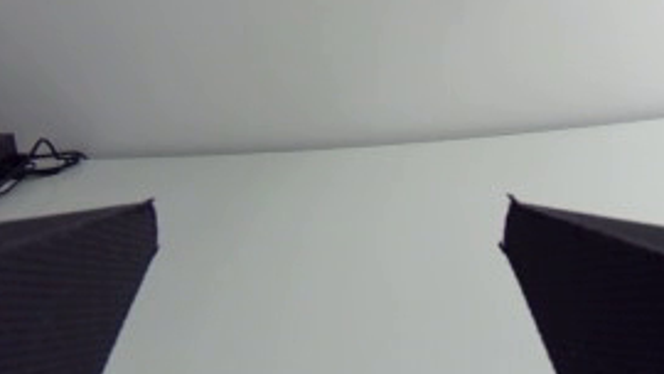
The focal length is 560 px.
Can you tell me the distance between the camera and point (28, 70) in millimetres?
766

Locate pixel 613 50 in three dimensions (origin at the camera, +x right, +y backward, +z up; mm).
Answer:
(428, -751, 189)

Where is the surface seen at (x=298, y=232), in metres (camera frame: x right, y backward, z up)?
(-0.033, -0.561, -0.046)

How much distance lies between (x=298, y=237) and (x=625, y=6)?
1.939 feet

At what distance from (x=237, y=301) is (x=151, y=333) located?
0.077 meters

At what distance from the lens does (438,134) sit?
80.3 cm

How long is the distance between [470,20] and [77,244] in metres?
0.735

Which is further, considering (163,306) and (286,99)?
(286,99)

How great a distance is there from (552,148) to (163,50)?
556mm

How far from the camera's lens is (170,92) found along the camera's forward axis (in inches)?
30.69

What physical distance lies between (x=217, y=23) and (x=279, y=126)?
6.74 inches

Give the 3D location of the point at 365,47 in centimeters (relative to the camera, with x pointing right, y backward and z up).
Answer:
(4.6, -75.3, 19.0)

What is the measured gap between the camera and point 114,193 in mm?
677

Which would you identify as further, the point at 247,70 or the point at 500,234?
the point at 247,70

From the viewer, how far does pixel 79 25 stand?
29.10 inches

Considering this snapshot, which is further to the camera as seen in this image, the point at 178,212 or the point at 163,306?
the point at 178,212

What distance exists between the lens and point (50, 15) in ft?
2.404

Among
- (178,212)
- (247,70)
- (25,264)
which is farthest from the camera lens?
(247,70)

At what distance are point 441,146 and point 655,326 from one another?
711 mm

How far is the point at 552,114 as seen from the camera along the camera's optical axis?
791mm

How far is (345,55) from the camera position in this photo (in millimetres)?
757

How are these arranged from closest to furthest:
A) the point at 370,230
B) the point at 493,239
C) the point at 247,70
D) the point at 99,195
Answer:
the point at 493,239 → the point at 370,230 → the point at 99,195 → the point at 247,70

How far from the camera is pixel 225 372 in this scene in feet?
1.187
